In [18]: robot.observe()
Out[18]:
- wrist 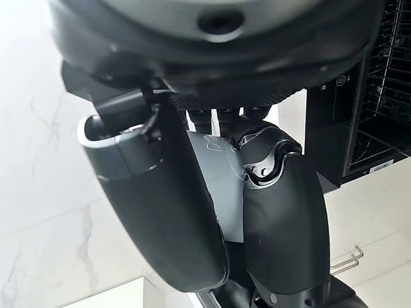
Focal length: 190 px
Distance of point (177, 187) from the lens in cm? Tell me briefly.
6 cm or so.

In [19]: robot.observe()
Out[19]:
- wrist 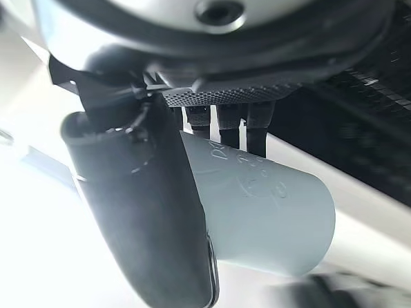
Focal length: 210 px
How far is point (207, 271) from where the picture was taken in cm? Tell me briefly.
Looks like 8 cm.

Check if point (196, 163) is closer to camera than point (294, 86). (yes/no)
No

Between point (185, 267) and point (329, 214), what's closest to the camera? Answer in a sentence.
Pretty sure it's point (185, 267).

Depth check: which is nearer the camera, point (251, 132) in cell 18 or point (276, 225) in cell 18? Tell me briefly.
Point (276, 225) in cell 18, by the look of it.

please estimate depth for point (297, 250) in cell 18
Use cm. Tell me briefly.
About 10 cm from the camera.

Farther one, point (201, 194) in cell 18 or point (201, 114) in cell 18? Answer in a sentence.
I think point (201, 114) in cell 18.

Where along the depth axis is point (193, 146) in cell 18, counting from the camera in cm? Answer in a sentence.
The depth is 12 cm.

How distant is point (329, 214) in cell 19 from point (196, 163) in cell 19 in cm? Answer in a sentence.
The distance is about 9 cm.

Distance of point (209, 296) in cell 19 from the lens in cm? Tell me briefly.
Somewhere near 8 cm.

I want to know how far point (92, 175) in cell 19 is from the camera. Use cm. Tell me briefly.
6 cm.

